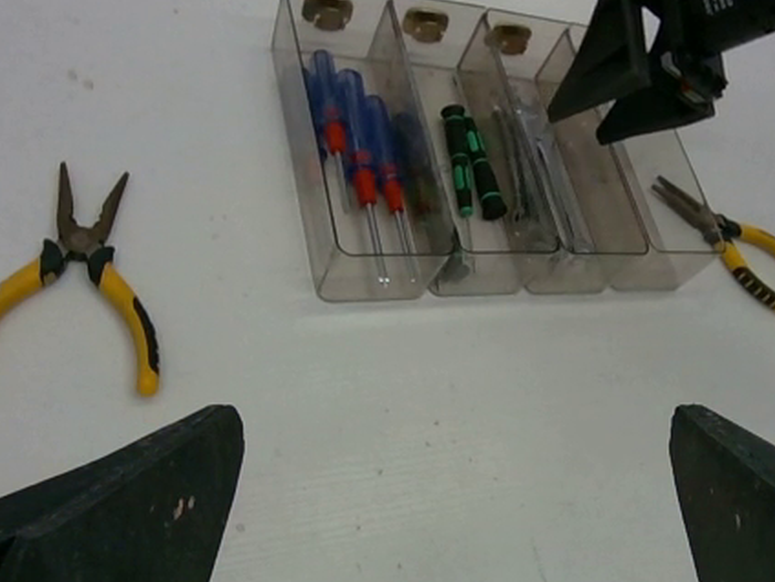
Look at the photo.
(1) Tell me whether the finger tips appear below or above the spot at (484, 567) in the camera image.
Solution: The finger tips appear above the spot at (484, 567) in the camera image.
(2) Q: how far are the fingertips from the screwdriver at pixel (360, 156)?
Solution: The screwdriver at pixel (360, 156) is 0.39 m away.
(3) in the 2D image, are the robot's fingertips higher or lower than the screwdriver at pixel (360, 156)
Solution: The robot's fingertips are lower in the 2D image.
